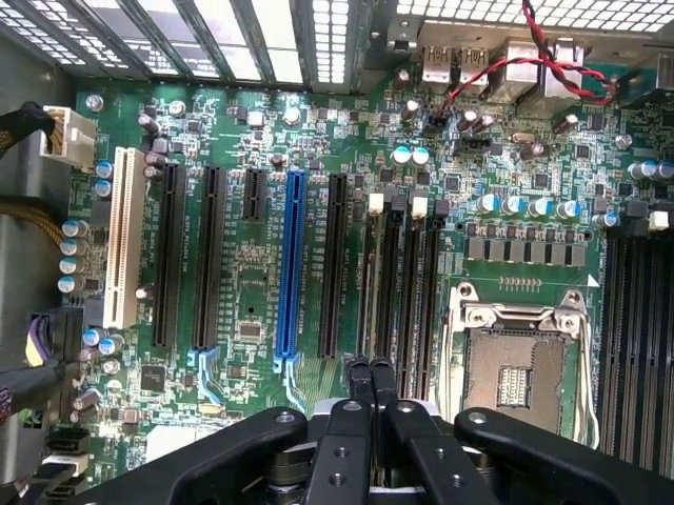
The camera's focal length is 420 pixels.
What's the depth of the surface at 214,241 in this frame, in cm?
About 20.4 centimeters.
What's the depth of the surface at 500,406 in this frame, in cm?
About 20.8 centimeters.
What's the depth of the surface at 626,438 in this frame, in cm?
About 20.9 centimeters.
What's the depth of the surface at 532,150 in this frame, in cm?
About 20.1 centimeters.
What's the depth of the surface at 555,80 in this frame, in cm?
About 18.2 centimeters.
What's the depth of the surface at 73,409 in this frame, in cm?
About 20.2 centimeters.
